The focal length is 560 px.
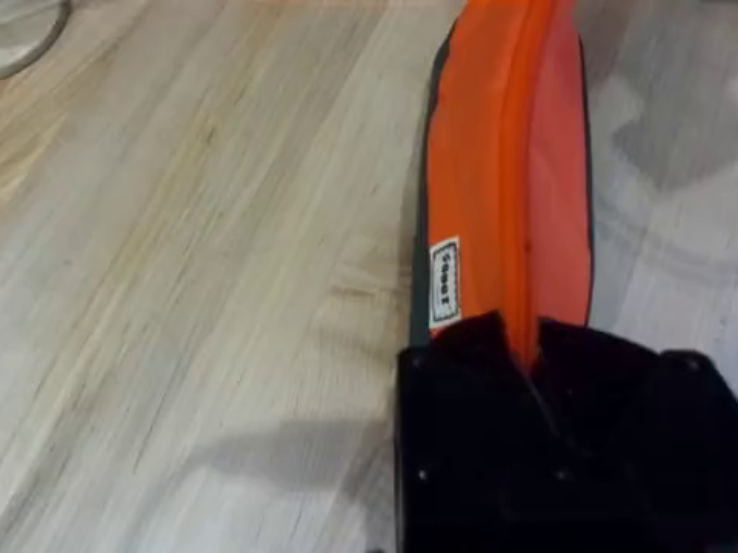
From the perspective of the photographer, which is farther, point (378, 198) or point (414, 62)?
point (414, 62)

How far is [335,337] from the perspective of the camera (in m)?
0.28

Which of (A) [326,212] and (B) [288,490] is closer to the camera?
(B) [288,490]

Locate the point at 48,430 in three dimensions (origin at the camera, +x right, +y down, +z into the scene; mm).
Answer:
(-152, 73, 268)

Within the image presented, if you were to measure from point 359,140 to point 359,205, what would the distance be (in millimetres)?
39

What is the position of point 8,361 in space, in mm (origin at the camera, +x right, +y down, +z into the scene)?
(-178, 42, 280)

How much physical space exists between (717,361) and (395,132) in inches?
7.84

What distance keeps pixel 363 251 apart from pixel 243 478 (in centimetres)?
12.3

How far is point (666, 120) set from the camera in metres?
0.30

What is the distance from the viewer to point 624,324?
0.886ft

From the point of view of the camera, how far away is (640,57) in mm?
318

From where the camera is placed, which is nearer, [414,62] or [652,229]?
[652,229]

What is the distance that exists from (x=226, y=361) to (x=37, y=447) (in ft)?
0.31

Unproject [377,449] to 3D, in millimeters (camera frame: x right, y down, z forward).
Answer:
(4, 80, 258)

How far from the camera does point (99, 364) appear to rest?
0.28 meters

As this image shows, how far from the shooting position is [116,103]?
1.068 feet

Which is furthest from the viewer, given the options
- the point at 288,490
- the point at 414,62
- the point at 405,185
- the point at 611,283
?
the point at 414,62

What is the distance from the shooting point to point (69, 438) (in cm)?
26.7

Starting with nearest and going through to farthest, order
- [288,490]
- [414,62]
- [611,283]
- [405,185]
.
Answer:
1. [288,490]
2. [611,283]
3. [405,185]
4. [414,62]

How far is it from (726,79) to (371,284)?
0.23 m

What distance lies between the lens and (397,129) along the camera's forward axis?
1.021 ft

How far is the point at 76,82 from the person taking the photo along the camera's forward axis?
0.33 metres
